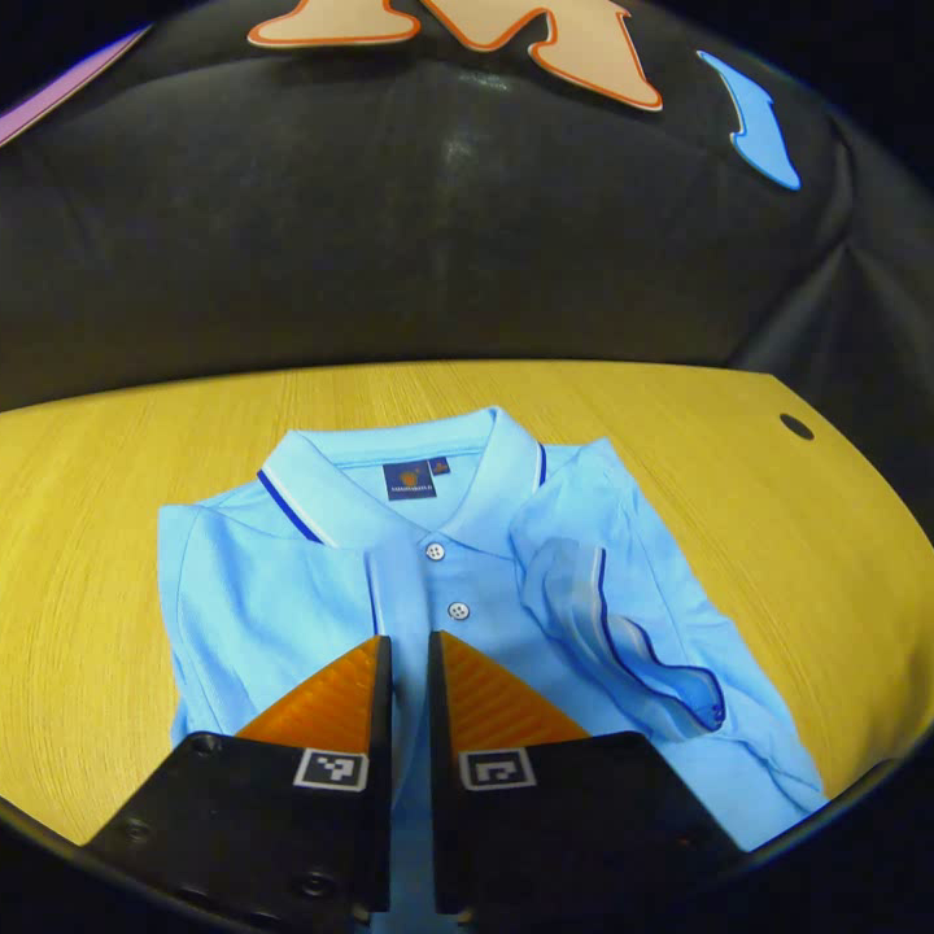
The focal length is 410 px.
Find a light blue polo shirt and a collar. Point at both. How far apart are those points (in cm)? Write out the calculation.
Light blue polo shirt: at (407, 529), depth ≈ 20.2 cm
Collar: at (339, 514), depth ≈ 20.8 cm
Offset in the image plane ≈ 3.6 cm
Depth offset = 20.8 - 20.2 = 0.6 cm
Distance = sqrt(offset in the image plane^2 + depth offset^2) = sqrt(3.6^2 + 0.6^2) = 3.6 cm
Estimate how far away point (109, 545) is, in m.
0.17
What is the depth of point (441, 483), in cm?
23.9
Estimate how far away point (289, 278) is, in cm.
25.8
